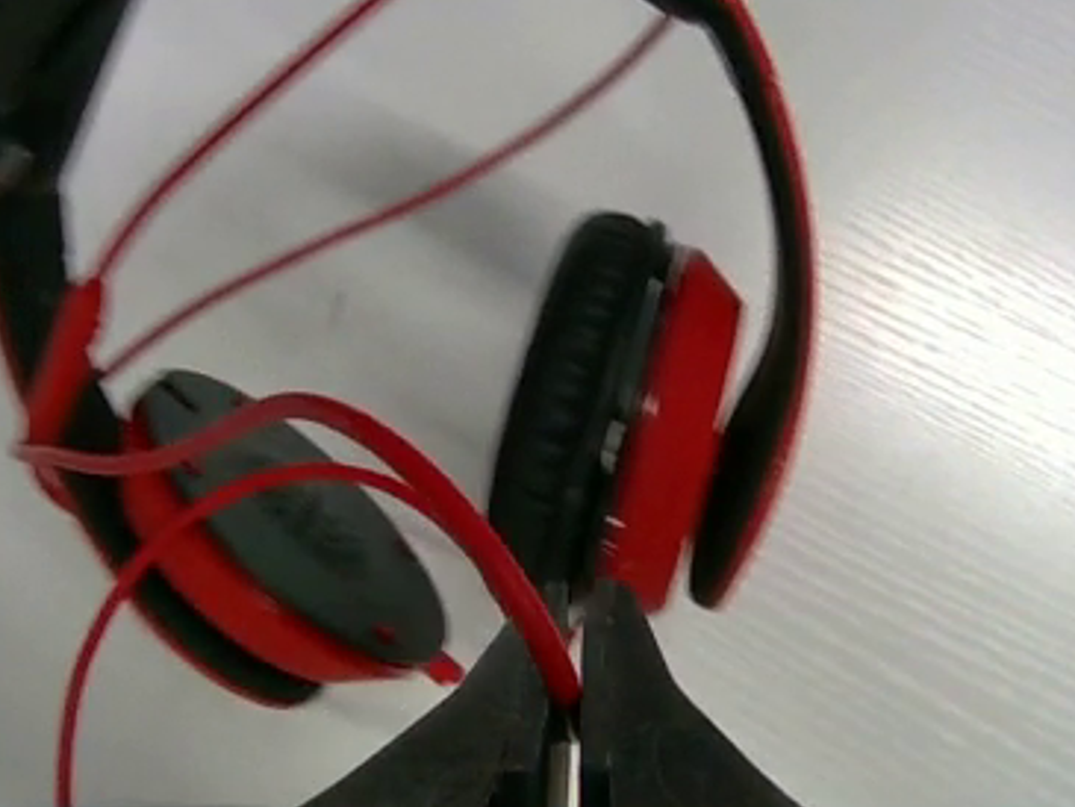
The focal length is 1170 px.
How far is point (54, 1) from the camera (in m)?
0.157
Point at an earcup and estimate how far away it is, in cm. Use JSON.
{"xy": [590, 346], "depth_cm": 20.6}
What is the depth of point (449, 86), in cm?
36.2
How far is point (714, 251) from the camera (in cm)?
35.5
